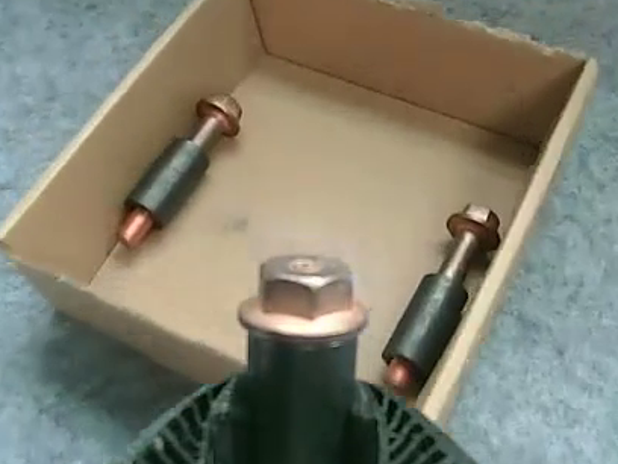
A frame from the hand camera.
Operator: camera to the cardboard box at x=126, y=111 distance pls
[a] 99 mm
[b] 256 mm
[c] 159 mm
[d] 62 mm
Robot: b
Operator: camera to the point at x=91, y=247 distance pls
[a] 263 mm
[b] 178 mm
[c] 120 mm
Robot: a
Operator: camera to the point at x=187, y=293 distance pls
[a] 144 mm
[b] 474 mm
[c] 262 mm
Robot: c
Operator: camera to the point at x=197, y=150 distance pls
[a] 418 mm
[b] 279 mm
Robot: b
Operator: camera to the point at x=259, y=417 distance pls
[a] 277 mm
[b] 108 mm
[c] 173 mm
[d] 444 mm
Robot: b
